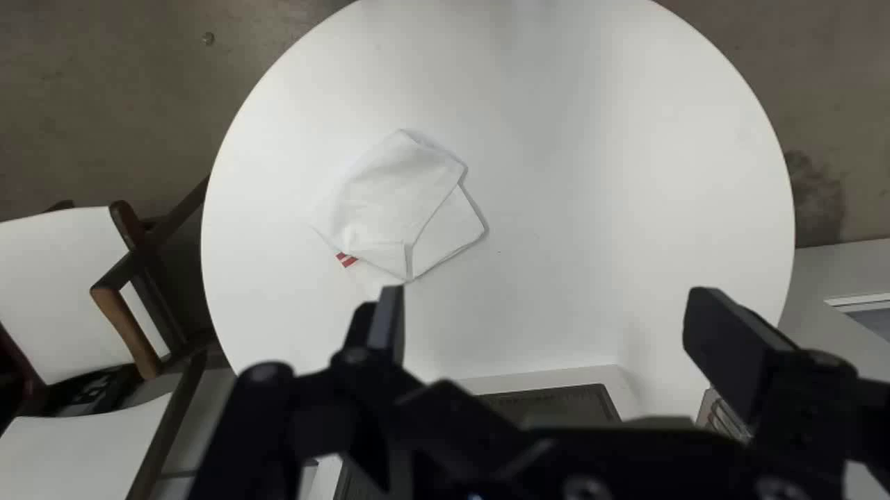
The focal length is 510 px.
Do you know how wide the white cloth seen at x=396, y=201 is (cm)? Around 22.5 cm, I'd say.
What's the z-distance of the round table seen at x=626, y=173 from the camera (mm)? 678 mm from the camera.
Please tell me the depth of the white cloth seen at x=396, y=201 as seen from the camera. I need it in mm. Approximately 687 mm.
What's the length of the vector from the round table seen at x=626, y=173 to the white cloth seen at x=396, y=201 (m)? ~0.309 m
